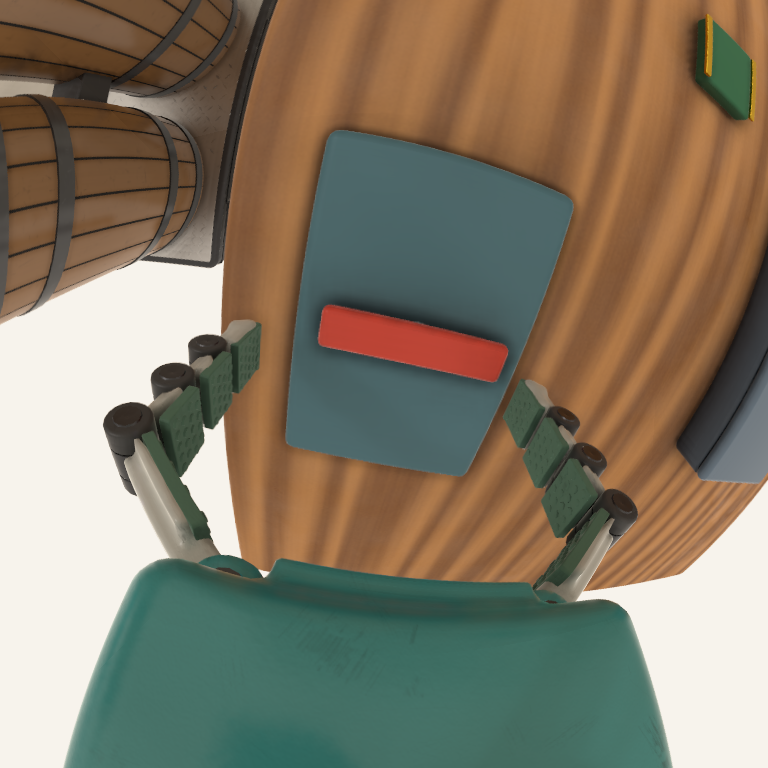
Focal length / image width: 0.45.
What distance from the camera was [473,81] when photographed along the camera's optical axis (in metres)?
0.113

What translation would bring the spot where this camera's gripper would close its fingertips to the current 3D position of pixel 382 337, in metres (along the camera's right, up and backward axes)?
(-0.003, 0.016, -0.005)

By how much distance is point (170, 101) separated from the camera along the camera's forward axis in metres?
0.525

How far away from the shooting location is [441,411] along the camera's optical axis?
0.190 m

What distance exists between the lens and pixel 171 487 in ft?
0.200

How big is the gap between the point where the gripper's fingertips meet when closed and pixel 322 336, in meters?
0.036

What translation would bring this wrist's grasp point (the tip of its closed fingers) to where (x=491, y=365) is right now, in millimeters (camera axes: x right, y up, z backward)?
(49, 4, -11)

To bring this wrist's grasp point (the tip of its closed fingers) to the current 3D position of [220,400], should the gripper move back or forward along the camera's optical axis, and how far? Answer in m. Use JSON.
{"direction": "back", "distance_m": 0.041}

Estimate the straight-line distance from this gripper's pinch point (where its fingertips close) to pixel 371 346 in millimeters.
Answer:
16

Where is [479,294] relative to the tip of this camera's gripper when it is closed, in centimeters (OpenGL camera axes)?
(4.3, 3.7, -0.6)

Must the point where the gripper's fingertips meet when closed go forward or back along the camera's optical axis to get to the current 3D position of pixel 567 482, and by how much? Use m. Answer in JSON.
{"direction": "back", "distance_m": 0.050}

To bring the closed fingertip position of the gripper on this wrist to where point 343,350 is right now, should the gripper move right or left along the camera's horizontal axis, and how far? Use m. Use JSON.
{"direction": "left", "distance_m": 0.023}

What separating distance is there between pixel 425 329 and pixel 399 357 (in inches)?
0.70

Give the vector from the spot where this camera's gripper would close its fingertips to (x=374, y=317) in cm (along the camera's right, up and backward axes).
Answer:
(-0.7, 2.4, -0.2)

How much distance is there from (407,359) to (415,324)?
0.017 m

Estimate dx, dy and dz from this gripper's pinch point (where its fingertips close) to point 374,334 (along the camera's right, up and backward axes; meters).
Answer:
(-0.007, 0.017, -0.004)

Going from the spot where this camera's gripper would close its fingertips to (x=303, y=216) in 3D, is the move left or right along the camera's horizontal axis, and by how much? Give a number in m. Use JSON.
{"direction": "left", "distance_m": 0.042}

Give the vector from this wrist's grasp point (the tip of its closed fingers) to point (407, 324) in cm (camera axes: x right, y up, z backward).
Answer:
(0.8, 2.1, -0.3)

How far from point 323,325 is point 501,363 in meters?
0.086

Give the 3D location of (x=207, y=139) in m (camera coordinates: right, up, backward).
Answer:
(-0.413, 0.572, -0.591)
